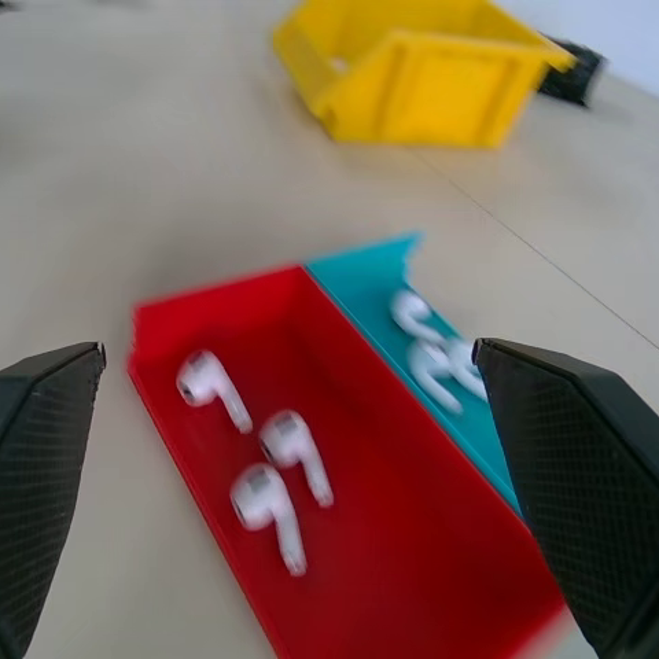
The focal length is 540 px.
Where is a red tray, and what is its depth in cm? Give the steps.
Location: (412, 500)
Opposite edges: (217, 539), (434, 423)
Span in pixels = √((434 - 217)² + (539 - 423)²) = 246 px
Physical span ≈ 9.5 cm
Distance from the camera = focal length × physical span / span in pixels = 540 × 9.5 / 246 = 20.9 cm
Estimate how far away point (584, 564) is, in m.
0.071
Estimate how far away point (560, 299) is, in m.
0.339
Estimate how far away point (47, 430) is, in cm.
7.6
